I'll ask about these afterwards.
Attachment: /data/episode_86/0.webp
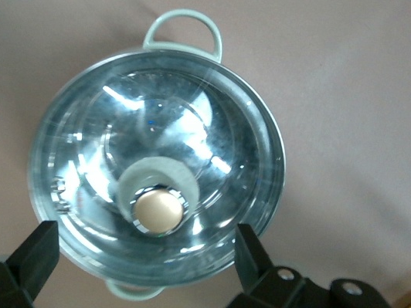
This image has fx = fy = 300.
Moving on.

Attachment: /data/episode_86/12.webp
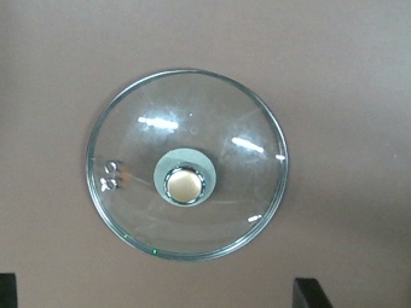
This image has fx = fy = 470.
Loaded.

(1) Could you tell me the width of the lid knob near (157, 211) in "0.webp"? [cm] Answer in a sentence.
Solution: I'd estimate 3.5 centimetres.
